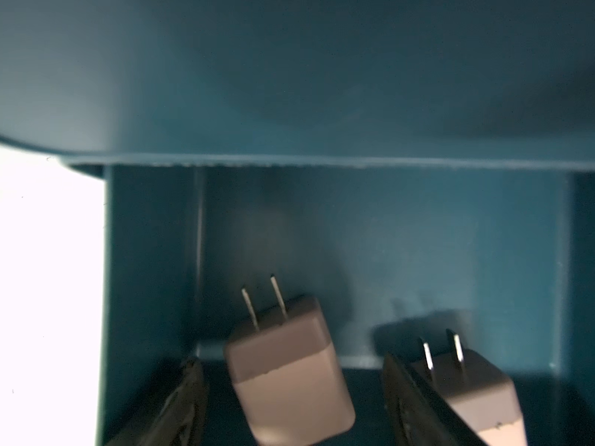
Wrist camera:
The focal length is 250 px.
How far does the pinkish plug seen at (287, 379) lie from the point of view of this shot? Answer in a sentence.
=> Its depth is about 9.4cm.
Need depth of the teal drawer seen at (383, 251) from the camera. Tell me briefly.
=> Around 12.5cm.
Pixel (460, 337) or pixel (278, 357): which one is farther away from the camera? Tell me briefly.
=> pixel (460, 337)
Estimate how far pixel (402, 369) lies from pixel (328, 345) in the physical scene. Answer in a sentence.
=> The distance is about 2.6cm.
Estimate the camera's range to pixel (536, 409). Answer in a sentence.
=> It's about 12.7cm away.
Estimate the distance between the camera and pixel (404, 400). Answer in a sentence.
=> Its depth is about 7.9cm.
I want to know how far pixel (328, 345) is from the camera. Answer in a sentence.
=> Its depth is about 9.8cm.
